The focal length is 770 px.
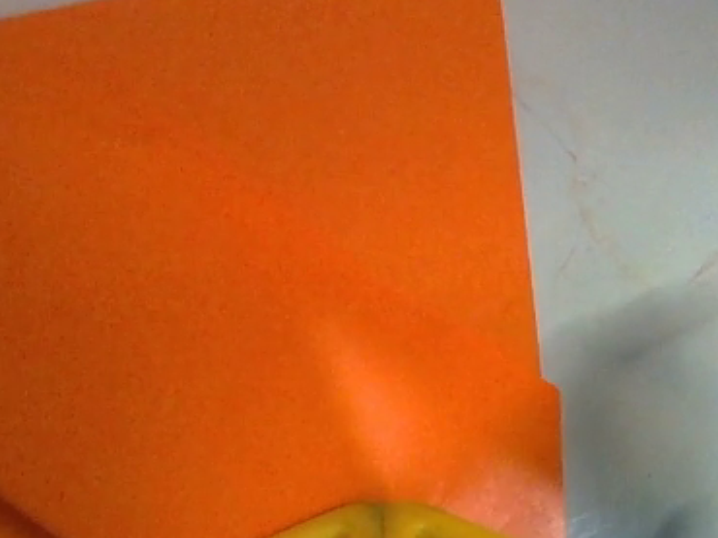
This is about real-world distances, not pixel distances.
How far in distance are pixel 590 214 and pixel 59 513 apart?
81mm

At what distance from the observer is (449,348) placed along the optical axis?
0.096 m

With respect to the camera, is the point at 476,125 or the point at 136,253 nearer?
the point at 136,253

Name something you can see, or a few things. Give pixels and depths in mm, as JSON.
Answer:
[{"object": "layered orange paper", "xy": [195, 239], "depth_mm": 70}]

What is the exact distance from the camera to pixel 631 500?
13.7 centimetres

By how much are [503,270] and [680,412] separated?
2.52 inches

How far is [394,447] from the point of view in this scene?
0.092m

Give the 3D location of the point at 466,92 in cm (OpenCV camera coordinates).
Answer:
(1.3, -2.1, 9.1)

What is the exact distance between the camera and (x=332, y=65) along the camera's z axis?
0.077 metres

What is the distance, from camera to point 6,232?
0.196 feet

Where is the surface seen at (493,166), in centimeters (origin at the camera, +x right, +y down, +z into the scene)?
(1.7, -1.3, 9.6)

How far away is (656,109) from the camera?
119mm

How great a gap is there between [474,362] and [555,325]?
0.019 meters

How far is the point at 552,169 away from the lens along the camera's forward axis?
10.5 cm

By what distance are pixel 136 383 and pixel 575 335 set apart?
0.232ft

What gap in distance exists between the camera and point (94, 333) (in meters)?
0.066

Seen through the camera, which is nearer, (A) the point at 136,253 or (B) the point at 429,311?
(A) the point at 136,253
